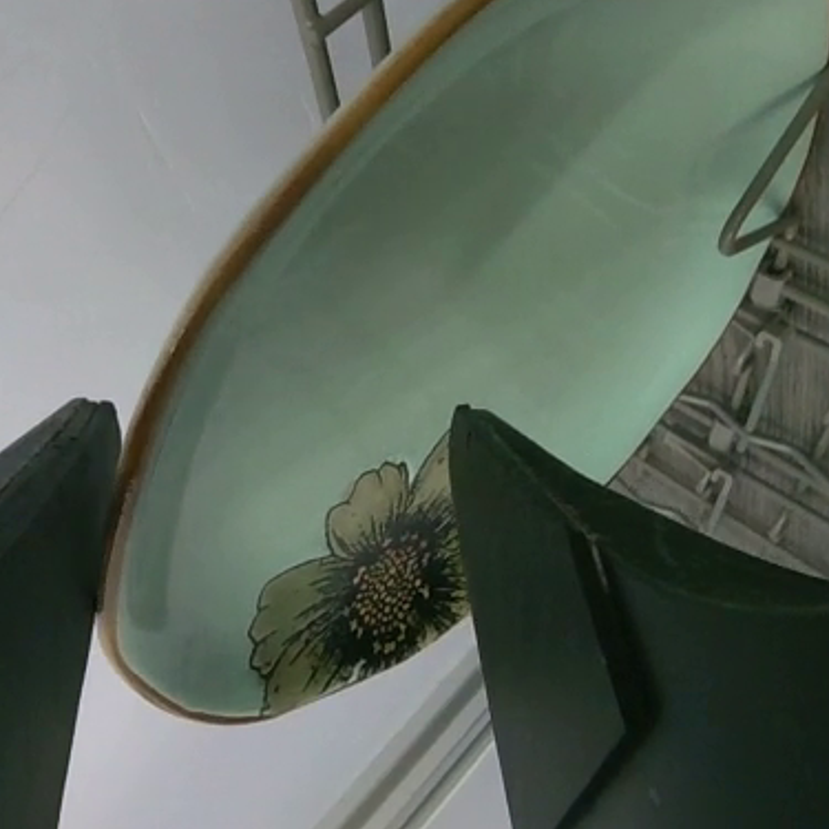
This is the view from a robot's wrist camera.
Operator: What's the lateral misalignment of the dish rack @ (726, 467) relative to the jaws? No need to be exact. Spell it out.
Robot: One hundred sixty-six millimetres right.
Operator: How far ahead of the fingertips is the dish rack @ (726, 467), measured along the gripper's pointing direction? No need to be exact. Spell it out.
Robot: Eighty-one millimetres.
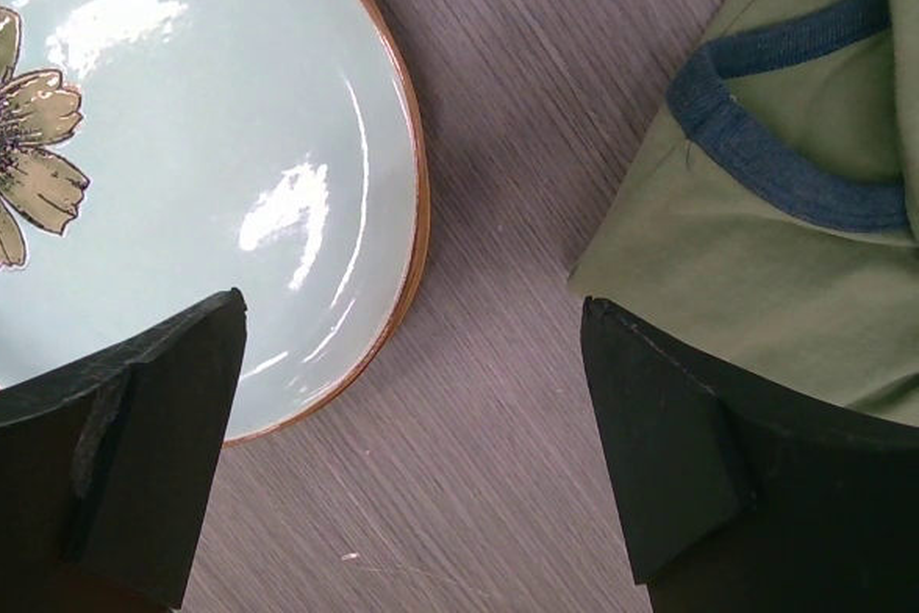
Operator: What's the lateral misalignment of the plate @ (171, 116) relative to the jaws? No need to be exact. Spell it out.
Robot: Eighty-four millimetres left.
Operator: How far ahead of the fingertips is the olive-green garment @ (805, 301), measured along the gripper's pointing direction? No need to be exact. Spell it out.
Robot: Thirty-two millimetres.
